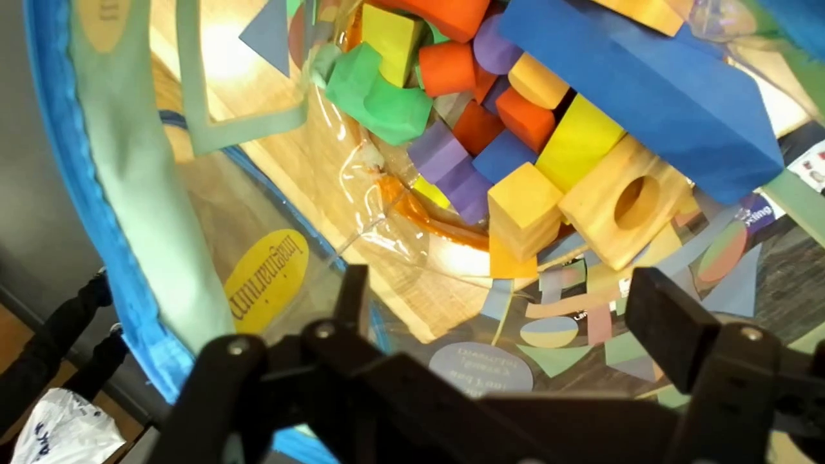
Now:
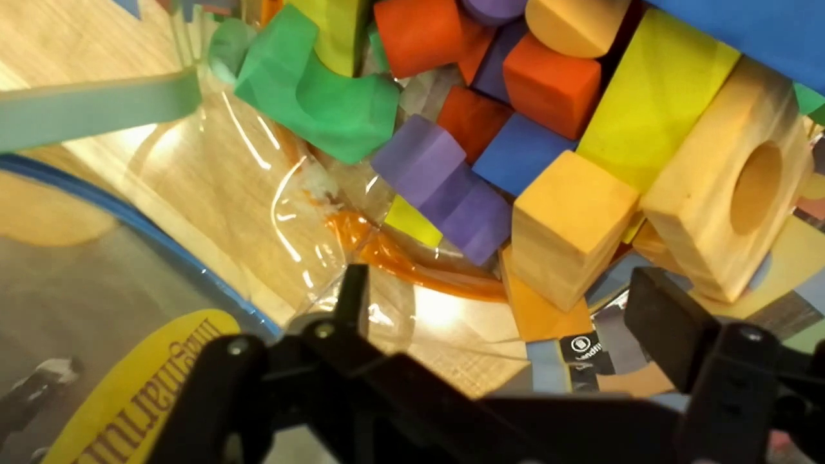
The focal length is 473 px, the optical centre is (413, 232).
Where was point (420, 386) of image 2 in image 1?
on the gripper
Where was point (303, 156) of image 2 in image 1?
[364, 139]
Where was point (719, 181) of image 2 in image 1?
[603, 197]
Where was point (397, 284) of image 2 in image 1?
[417, 230]
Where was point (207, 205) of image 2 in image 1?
[294, 159]
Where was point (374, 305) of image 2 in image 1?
[400, 242]
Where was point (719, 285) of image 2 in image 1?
[606, 258]
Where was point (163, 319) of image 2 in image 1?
[264, 233]
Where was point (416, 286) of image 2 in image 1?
[430, 232]
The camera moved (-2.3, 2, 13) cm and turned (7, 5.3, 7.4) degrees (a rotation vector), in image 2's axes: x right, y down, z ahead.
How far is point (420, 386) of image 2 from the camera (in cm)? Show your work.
Match in image 1: it moves with the camera, so can't triangulate
Estimated depth: about 8.8 cm
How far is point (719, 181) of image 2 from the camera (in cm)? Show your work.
Match in image 1: (603, 197)
Lens distortion: small
Corrected for the turn = (603, 197) rotated by (-7, -5.3, -7.4) degrees = (551, 234)
Disparity in x = 551 - 719 = -168 px
Pixels from centre = 551 - 413 = 138 px
Depth = (focal length * move right - pixels from centre * move ahead) / disparity = (473 * (-2.3) - 138 * 13) / (-168) = (-1087.9 - 1794) / (-168) = -2881.9 / (-168) = 17.2 cm
